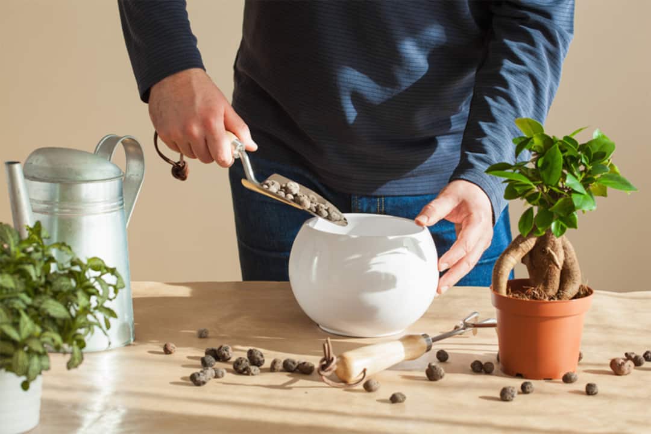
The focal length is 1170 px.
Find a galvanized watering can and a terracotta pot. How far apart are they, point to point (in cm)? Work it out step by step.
Galvanized watering can: pixel (83, 212), depth: about 141.1 cm
Terracotta pot: pixel (539, 334), depth: about 135.7 cm
Gap across the image: about 55.7 cm
Depth gap = 141.1 - 135.7 = 5.4 cm
Straight-line distance = sqrt(gap across the image^2 + depth gap^2) = sqrt(55.7^2 + 5.4^2) = 56.0 cm
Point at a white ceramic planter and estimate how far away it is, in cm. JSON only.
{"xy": [363, 273], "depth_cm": 145.1}
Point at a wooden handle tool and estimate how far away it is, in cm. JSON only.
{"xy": [387, 353], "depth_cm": 135.8}
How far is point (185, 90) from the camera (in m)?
1.671
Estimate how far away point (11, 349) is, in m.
1.127
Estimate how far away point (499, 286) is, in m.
1.383
